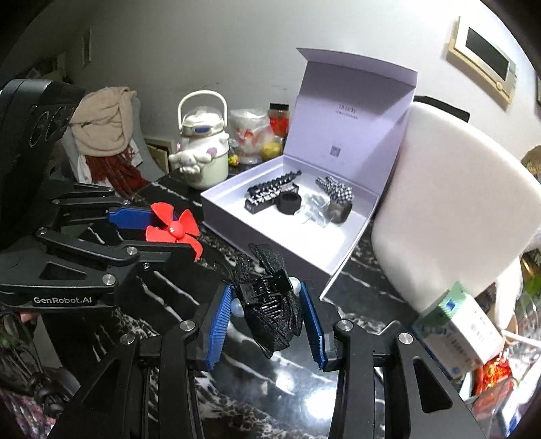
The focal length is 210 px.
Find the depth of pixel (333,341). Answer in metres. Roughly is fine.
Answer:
The camera is 0.07 m from pixel (333,341).
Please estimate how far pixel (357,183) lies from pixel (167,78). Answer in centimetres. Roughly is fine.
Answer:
approx 93 cm
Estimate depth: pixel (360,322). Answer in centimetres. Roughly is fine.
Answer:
Roughly 22 cm from the viewpoint.
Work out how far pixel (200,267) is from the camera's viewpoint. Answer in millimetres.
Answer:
Roughly 271 mm from the viewpoint.
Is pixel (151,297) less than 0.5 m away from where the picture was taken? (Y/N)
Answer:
Y
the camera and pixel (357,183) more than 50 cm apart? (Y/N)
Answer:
N
